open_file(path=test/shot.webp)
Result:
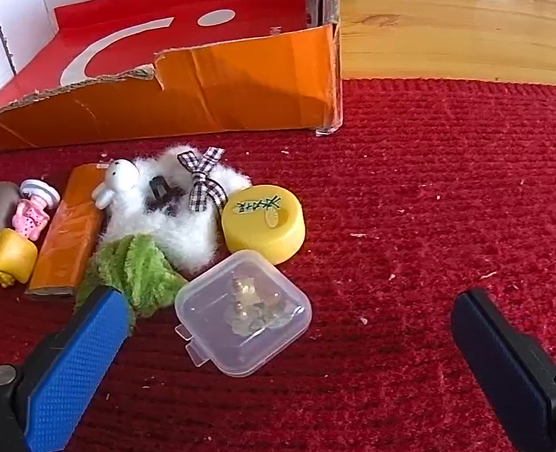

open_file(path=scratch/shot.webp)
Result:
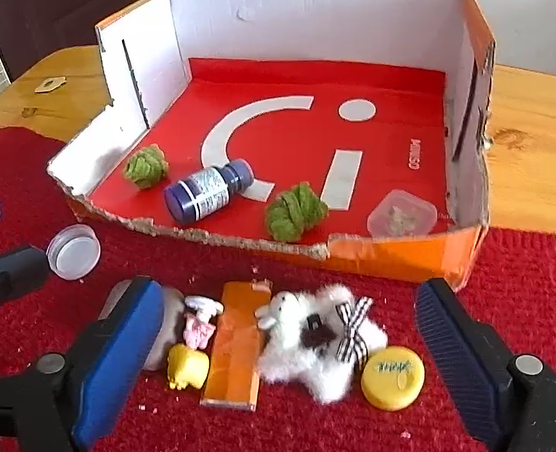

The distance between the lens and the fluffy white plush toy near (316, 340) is 18.9 cm.
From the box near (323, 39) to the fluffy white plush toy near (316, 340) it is 28.8 cm.
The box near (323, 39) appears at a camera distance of 35.1 cm.
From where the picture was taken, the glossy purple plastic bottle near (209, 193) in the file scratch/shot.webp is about 25.6 cm away.
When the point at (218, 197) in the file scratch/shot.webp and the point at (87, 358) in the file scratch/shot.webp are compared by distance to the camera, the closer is the point at (87, 358) in the file scratch/shot.webp.
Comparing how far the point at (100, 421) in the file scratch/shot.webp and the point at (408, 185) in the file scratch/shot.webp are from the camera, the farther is the point at (408, 185) in the file scratch/shot.webp.
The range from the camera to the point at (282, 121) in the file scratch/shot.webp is 34.1 cm.
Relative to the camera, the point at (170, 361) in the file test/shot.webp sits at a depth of 12.4 cm.
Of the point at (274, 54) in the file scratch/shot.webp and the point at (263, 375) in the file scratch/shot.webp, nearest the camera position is the point at (263, 375) in the file scratch/shot.webp.
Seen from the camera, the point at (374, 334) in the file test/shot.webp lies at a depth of 12.4 cm.
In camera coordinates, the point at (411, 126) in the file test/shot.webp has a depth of 19.3 cm.
